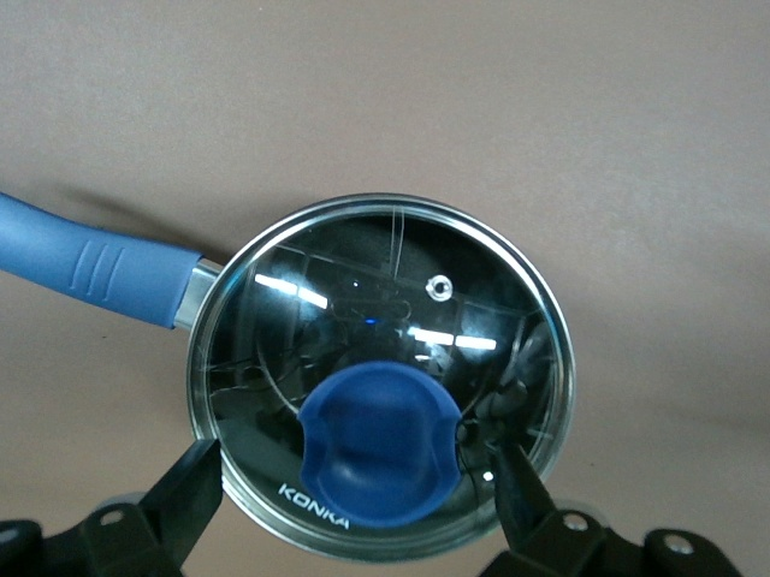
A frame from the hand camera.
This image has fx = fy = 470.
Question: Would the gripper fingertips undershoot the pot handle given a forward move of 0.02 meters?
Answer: Yes.

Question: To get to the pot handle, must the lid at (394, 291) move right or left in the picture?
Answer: Left.

